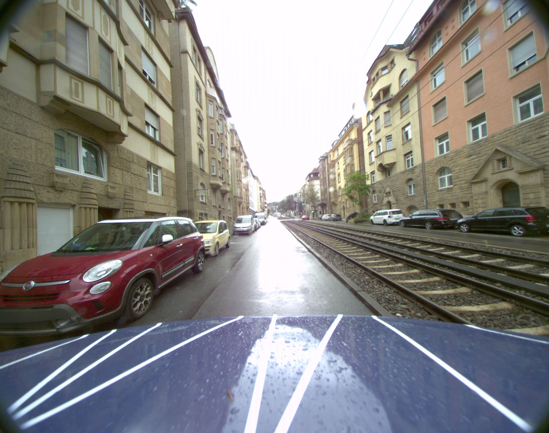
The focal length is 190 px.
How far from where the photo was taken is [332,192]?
50.8 m

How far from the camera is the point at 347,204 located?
4316 cm

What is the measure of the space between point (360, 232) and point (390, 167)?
15968 mm

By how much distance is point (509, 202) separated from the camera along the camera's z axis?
13807mm

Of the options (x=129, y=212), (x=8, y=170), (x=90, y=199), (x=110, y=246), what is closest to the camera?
(x=110, y=246)

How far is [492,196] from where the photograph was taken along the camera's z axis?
1432 centimetres

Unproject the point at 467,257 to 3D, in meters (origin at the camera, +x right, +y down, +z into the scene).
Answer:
(6.69, 1.37, 6.72)

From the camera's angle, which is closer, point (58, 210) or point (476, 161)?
point (58, 210)

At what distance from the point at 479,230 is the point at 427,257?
7.54 meters

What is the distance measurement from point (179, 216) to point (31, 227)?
1100 cm

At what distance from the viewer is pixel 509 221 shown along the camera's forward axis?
31.5 feet

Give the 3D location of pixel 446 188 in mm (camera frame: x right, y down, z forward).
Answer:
(16275, -2892, 18335)

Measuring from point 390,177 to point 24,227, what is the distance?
31694mm

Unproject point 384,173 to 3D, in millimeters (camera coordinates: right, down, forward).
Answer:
(15831, -6541, 27904)

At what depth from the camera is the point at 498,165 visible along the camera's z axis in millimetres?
13818

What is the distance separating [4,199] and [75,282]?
489 centimetres

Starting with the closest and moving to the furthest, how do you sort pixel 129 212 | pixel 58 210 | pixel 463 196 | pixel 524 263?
pixel 524 263 → pixel 58 210 → pixel 129 212 → pixel 463 196

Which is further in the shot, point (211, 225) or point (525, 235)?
point (525, 235)

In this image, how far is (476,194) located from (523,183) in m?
2.94

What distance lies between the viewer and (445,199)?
60.0 ft

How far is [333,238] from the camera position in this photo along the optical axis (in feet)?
43.2

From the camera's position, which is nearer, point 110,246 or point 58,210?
point 110,246

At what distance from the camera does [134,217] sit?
940 centimetres
